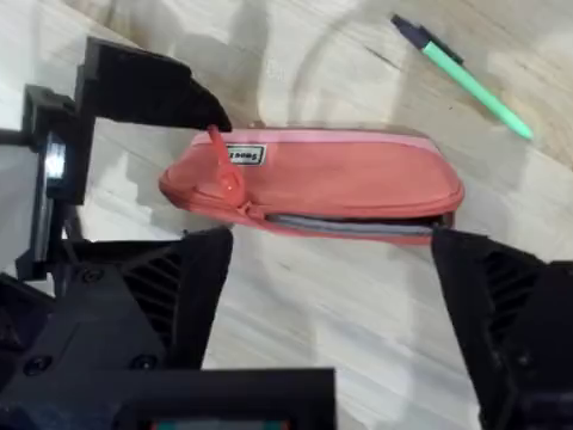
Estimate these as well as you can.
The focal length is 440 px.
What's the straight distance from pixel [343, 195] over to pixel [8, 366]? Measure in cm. 43.8 centimeters
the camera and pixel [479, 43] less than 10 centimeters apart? no
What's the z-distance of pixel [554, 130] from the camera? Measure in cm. 33.4 centimeters
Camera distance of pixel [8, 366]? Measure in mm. 511 millimeters
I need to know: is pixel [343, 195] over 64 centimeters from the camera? no
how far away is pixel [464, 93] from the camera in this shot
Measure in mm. 337 millimeters
